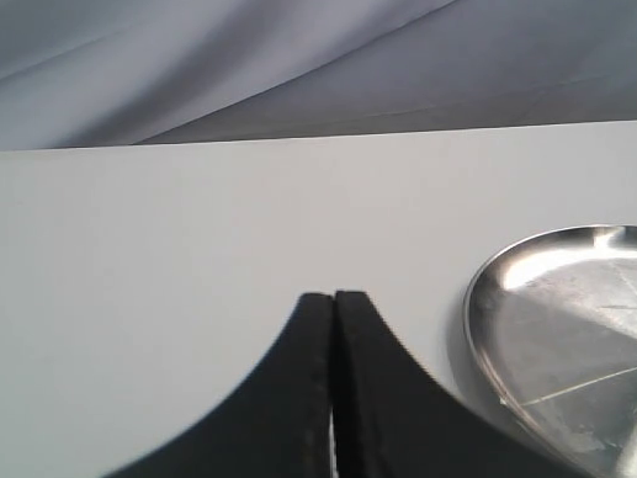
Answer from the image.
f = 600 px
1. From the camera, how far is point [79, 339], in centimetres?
I'd estimate 41.4 centimetres.
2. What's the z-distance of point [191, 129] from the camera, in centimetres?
91.8 centimetres or so.
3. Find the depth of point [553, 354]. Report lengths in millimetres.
Roughly 371 millimetres from the viewpoint.
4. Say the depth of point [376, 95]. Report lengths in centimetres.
Its depth is about 94.1 centimetres.
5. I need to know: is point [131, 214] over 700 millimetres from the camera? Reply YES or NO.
NO
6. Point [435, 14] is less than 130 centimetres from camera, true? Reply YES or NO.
YES
